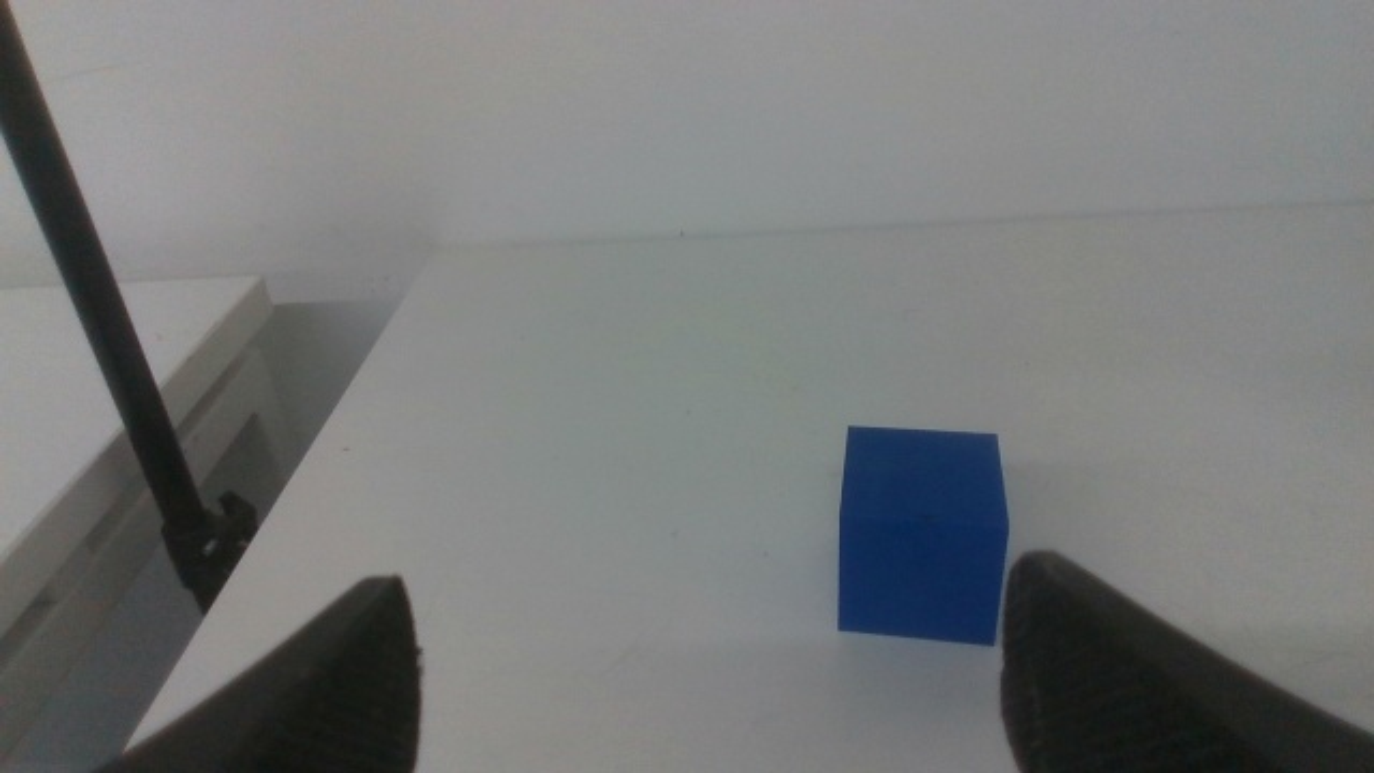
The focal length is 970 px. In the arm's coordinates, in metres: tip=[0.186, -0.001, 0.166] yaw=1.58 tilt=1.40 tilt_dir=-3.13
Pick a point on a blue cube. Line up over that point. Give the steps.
Blue cube: pixel (924, 533)
Going straight down, the gripper lands: below the picture
Error right in the picture ≈ 0.065 m
Error up in the picture ≈ 0.149 m
Picture right, in the arm's axes = (cos(yaw), sin(yaw)) = (cos(1.58), sin(1.58)) = (-0.009, 1.000)
Picture up, in the arm's axes = (-sin(yaw), cos(yaw)) = (-1.000, -0.009)
Move = error right * picture right + error up * picture up = 0.065 * (-0.009, 1.000) + 0.149 * (-1.000, -0.009) = (-0.150, 0.064) m
Target = tip + move = (0.186, -0.001) + (-0.150, 0.064) = (0.036, 0.063) m
Distance to move = sqrt((-0.150)^2 + 0.064^2) = 0.163 m
Lined up already (within 0.02 m)? 0.163 >= 0.02, so no
